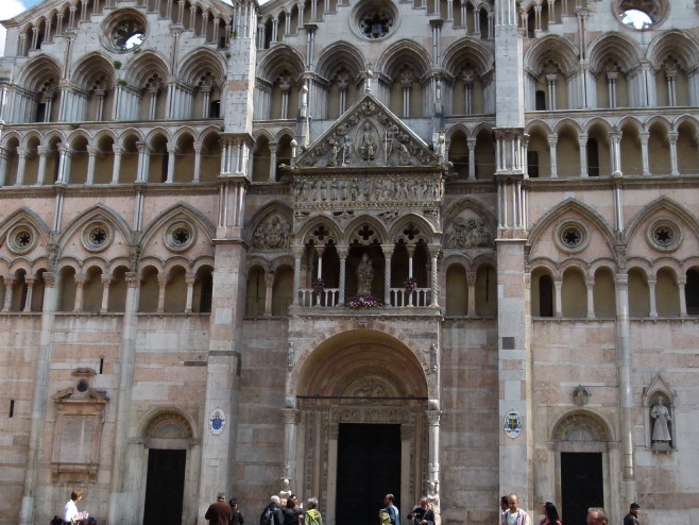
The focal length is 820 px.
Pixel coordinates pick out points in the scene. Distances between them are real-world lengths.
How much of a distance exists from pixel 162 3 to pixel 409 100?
11948 millimetres

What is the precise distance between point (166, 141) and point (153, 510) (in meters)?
14.9

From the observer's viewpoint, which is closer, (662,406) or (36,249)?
(662,406)

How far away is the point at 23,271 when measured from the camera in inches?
1369

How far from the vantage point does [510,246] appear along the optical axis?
3017 cm

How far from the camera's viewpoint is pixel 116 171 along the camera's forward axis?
35.1 metres

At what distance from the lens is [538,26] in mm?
34072

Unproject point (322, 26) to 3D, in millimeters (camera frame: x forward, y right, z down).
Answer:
(35439, -1110, -9974)

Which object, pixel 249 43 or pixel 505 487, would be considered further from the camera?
pixel 249 43

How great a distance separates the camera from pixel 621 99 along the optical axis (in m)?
33.1

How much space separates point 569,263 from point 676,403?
253 inches

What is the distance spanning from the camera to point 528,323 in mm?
29959

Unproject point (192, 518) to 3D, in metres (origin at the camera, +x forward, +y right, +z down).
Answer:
(30.58, -5.78, 9.46)

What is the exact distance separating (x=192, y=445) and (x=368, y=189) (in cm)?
1176

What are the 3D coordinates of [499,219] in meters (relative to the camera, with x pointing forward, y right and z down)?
(30.68, 5.65, -1.61)

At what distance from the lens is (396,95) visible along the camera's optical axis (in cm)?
3481

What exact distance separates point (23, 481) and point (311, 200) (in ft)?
50.4

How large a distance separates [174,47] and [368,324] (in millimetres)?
15568

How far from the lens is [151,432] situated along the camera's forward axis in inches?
1263

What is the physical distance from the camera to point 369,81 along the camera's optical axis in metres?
33.9

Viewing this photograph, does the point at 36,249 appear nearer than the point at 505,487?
No
